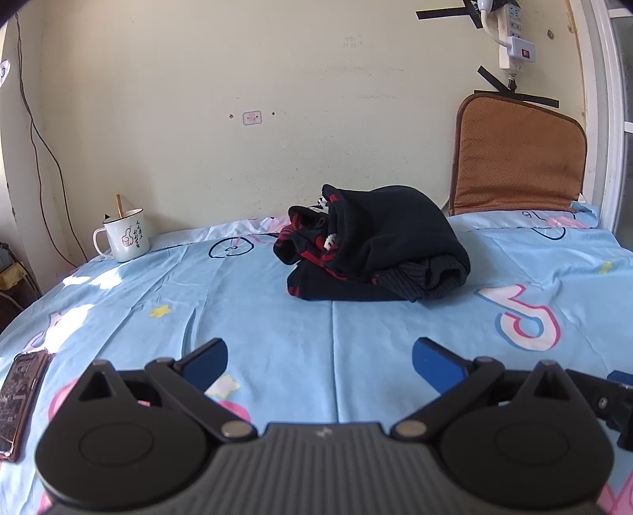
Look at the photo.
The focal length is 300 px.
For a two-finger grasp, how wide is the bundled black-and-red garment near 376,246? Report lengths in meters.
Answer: around 0.199 m
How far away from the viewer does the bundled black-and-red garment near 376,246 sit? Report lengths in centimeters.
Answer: around 29.2 cm
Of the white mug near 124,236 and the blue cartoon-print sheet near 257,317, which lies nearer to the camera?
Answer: the blue cartoon-print sheet
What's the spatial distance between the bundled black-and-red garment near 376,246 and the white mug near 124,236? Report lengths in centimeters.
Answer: around 46.0 cm
